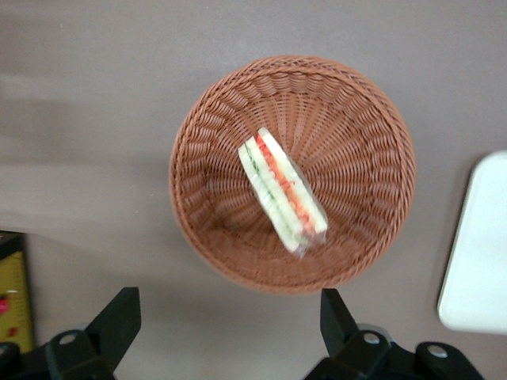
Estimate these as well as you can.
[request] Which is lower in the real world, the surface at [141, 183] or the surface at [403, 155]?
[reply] the surface at [141, 183]
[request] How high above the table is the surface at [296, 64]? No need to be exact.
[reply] approx. 6 centimeters
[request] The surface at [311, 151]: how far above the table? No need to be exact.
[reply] approx. 2 centimeters
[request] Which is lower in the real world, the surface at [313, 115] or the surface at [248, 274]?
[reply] the surface at [313, 115]
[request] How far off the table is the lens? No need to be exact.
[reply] approx. 41 centimeters
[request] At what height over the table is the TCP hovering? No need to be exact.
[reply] approx. 27 centimeters
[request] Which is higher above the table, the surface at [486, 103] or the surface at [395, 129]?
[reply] the surface at [395, 129]
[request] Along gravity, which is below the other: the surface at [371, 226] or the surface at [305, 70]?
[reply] the surface at [371, 226]
